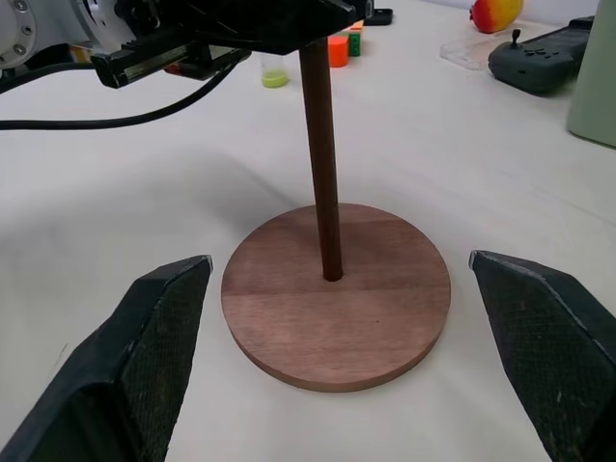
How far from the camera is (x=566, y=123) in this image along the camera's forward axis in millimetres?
352

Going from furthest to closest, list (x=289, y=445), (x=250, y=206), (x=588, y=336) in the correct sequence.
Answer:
(x=250, y=206) > (x=289, y=445) > (x=588, y=336)

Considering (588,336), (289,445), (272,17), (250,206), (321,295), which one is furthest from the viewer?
(250,206)

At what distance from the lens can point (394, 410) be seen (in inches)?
6.56

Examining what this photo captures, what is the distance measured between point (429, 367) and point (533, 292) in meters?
0.117

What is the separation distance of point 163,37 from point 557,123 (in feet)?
1.172

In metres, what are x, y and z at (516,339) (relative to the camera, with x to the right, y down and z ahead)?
(0.045, 0.024, 0.082)

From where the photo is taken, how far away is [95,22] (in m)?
0.166

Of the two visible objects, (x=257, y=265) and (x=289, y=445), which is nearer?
(x=289, y=445)

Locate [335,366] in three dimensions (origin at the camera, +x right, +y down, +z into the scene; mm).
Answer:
(13, 64, 177)

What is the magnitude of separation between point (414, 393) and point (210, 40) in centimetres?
17.1

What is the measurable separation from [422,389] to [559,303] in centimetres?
12.0

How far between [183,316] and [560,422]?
7.4 cm

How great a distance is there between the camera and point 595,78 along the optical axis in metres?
0.289

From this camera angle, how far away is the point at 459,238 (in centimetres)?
24.0

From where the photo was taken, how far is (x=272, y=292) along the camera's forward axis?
212 millimetres

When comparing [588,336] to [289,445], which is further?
[289,445]

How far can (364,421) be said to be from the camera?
16.5 cm

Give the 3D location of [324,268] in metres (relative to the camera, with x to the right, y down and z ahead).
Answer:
(0.009, 0.021, 0.211)

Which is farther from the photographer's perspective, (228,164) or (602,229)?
(228,164)

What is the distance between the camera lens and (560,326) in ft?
0.222

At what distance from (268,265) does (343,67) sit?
348mm

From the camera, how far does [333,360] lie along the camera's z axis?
0.180 metres
